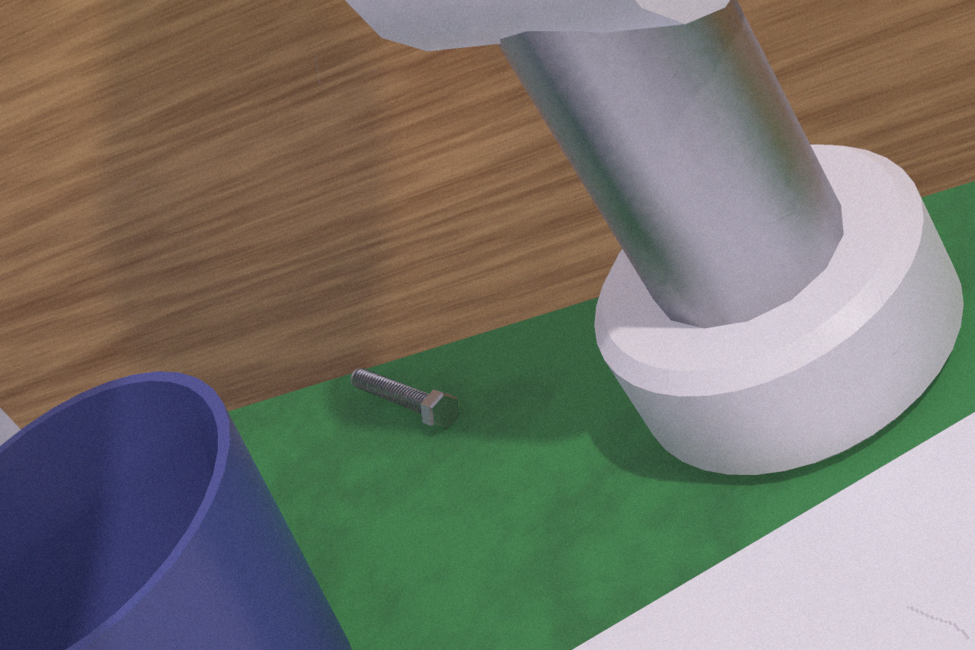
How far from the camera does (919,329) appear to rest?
403 millimetres

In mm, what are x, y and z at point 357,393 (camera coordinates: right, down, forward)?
(-37, 20, 525)

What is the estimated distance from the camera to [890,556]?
385mm

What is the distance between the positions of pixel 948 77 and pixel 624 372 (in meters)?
0.26

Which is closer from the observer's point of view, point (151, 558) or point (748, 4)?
point (151, 558)

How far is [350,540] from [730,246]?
0.14m

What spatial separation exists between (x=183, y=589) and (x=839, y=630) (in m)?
0.14

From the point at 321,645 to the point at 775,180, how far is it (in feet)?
0.49

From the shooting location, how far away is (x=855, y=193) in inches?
16.51

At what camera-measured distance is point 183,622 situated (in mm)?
381

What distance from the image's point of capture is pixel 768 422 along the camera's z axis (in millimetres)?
403

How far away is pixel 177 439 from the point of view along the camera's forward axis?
44.0 cm

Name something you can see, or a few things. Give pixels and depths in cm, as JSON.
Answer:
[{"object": "bolt", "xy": [410, 397], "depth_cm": 49.8}]

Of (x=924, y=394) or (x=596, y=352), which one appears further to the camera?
(x=596, y=352)

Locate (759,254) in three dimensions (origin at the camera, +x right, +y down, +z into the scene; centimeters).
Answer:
(5.9, -1.5, 39.6)

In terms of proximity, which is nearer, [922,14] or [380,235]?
[922,14]

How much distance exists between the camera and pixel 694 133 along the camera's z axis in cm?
37.6

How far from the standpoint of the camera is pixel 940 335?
1.344ft
